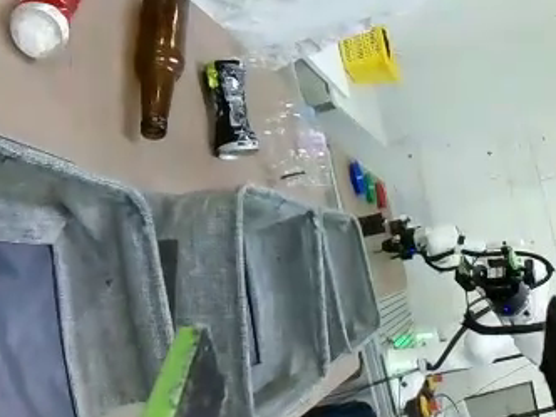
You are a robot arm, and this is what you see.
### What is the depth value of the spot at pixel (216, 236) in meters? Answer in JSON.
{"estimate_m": 0.50}

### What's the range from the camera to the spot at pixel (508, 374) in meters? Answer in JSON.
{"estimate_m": 2.78}

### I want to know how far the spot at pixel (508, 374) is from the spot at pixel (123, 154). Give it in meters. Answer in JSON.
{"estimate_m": 2.70}

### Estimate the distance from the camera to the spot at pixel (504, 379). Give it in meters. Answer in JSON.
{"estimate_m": 2.78}

